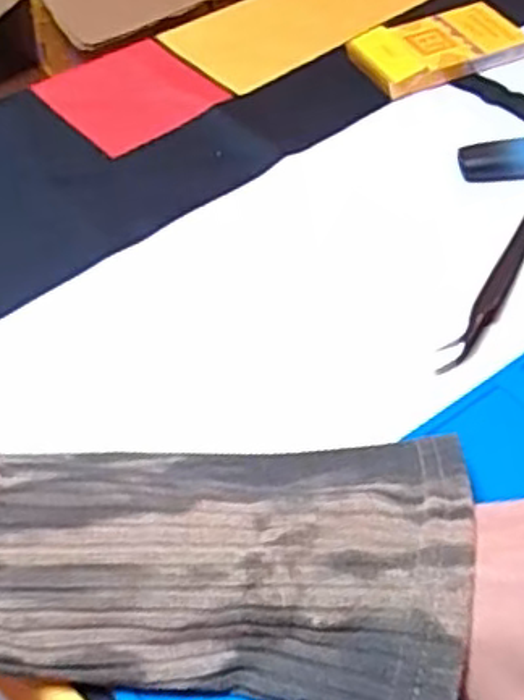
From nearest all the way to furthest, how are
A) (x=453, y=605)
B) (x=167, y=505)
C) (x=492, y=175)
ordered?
(x=453, y=605), (x=167, y=505), (x=492, y=175)

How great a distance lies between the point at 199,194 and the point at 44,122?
125 millimetres

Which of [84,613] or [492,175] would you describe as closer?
[84,613]

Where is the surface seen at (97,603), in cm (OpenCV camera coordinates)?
(-5.1, 7.9, 31.0)

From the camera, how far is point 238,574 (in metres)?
0.300

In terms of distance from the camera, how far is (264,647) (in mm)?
309

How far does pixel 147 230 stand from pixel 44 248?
5.2 centimetres

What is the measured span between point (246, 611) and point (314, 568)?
0.083 feet

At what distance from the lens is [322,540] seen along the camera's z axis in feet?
0.993

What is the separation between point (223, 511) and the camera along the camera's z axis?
0.315m

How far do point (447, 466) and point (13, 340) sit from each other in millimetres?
224

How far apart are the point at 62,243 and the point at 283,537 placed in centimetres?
23.1

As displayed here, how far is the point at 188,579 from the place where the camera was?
0.304 metres

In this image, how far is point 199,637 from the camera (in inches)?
12.24

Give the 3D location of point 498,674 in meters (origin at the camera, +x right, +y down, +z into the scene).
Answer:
(0.070, 0.095, 0.276)

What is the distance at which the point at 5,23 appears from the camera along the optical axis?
105.9cm

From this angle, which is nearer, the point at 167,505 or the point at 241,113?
the point at 167,505

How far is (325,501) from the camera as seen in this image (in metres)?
0.315

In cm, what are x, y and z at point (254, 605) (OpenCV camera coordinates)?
(-0.1, 7.9, 30.0)

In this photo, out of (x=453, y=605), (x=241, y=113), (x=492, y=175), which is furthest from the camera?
(x=241, y=113)

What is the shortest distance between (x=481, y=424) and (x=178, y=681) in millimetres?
152

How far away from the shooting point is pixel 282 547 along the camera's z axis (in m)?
0.302
